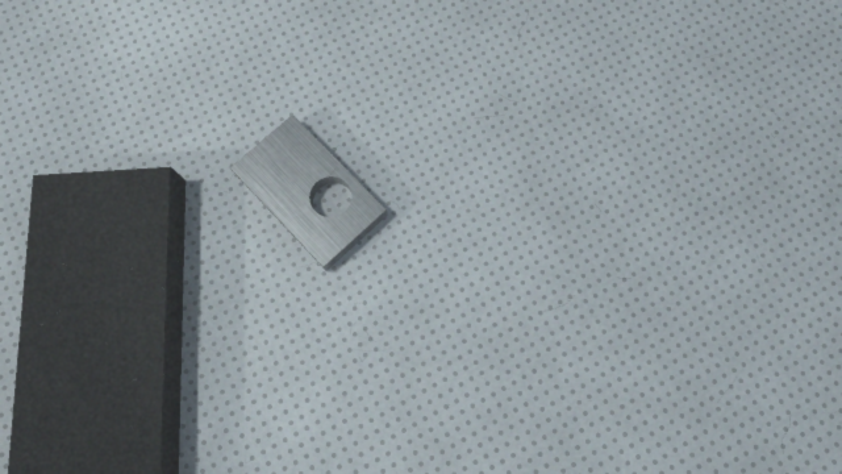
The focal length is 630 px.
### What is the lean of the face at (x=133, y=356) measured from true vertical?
About 90 degrees.

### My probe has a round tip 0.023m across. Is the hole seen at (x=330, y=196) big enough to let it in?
Yes.

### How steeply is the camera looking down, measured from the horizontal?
About 76 degrees.

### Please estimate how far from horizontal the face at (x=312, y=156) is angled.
About 0 degrees.

